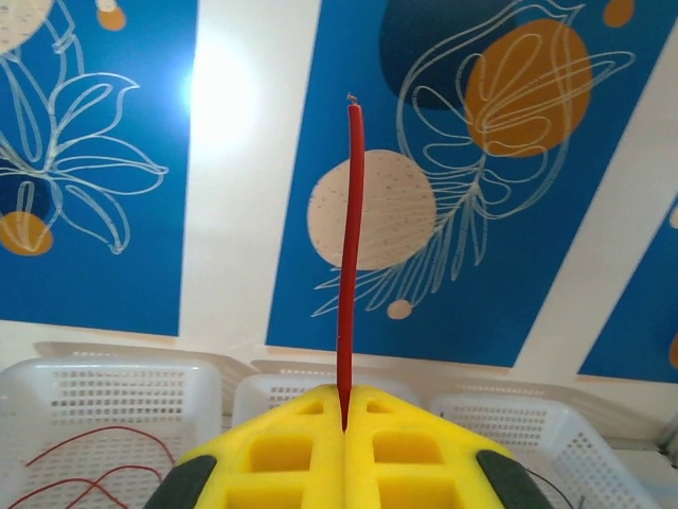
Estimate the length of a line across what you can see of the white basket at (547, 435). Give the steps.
Real size ≈ 11.5 cm
Edge pixels: (534, 471), (574, 412)
Size in pixels = √((574 − 534)² + (471 − 412)²) = 71 px
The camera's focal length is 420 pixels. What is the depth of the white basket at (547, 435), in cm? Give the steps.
Depth = focal length × real size ÷ size in pixels = 420 × 11.5 ÷ 71 = 68.0 cm
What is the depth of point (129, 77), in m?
0.449
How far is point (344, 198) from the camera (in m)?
0.537
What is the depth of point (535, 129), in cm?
52.6
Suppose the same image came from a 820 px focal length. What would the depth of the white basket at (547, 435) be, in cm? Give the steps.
Depth = focal length × real size ÷ size in pixels = 820 × 11.5 ÷ 71 = 132.8 cm
